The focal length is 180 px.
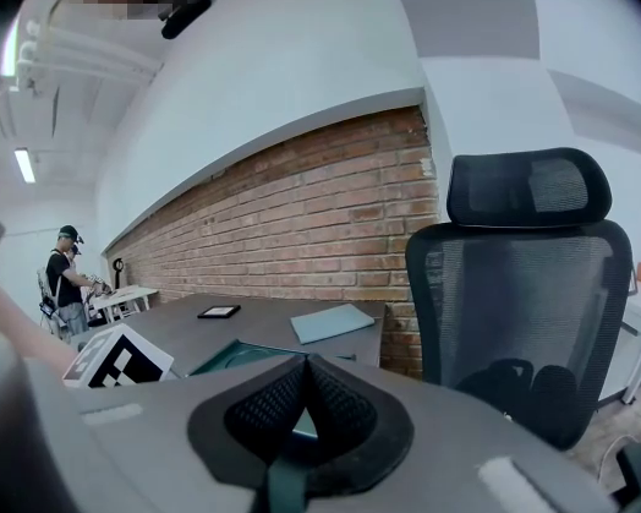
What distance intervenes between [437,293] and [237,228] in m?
0.86

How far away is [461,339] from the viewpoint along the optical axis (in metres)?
0.30

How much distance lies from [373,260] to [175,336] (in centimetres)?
74.2

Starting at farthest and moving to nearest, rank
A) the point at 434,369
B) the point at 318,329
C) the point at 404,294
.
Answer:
the point at 404,294
the point at 318,329
the point at 434,369

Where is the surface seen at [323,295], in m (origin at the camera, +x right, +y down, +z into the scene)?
(0.013, 0.158, 0.732)

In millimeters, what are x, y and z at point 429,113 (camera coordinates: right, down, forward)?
(319, -410, 416)

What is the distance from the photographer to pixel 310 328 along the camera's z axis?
1.625ft

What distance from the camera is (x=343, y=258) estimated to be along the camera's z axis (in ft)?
2.24

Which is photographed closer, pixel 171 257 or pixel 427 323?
pixel 427 323

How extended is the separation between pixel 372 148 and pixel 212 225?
888 millimetres

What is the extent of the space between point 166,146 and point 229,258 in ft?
2.88

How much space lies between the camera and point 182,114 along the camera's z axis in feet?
2.52

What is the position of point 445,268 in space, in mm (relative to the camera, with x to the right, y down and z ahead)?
(254, 23, 337)

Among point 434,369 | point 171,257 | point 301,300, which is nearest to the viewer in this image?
point 434,369

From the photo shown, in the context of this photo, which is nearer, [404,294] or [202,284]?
[404,294]

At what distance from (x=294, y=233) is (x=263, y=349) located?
1.686 feet

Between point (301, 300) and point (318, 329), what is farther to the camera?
point (301, 300)

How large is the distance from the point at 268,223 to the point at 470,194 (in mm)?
713

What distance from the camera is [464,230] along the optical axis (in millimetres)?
319

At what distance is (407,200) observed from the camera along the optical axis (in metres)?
0.57

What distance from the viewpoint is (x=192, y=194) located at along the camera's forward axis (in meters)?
0.97

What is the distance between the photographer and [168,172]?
86.9 centimetres

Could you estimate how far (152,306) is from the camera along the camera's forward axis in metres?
1.55
